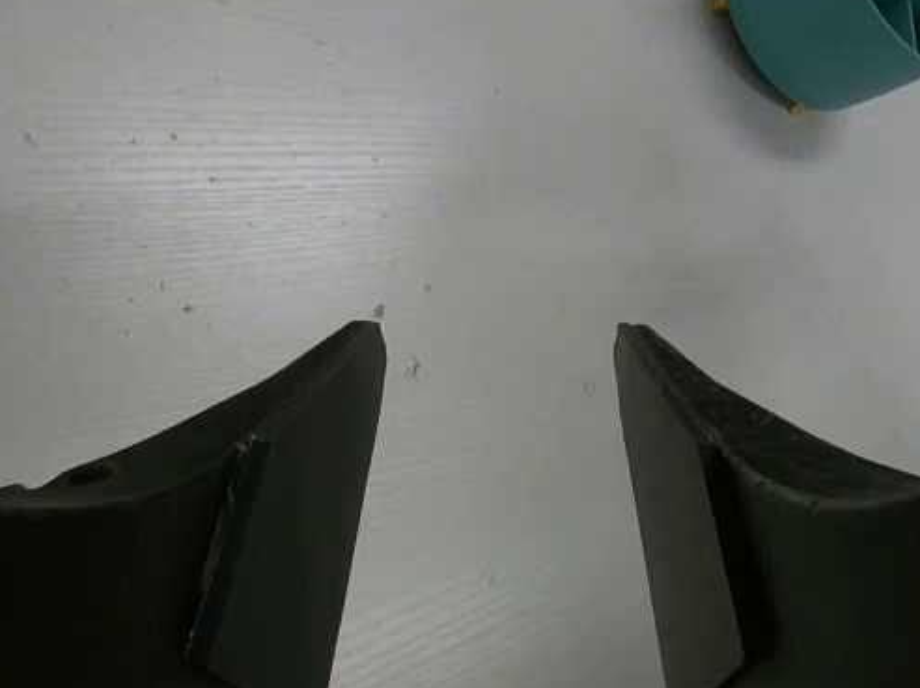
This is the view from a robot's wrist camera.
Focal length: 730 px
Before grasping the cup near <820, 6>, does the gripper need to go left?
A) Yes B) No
B)
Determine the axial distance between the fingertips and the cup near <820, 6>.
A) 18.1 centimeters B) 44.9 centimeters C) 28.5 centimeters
C)
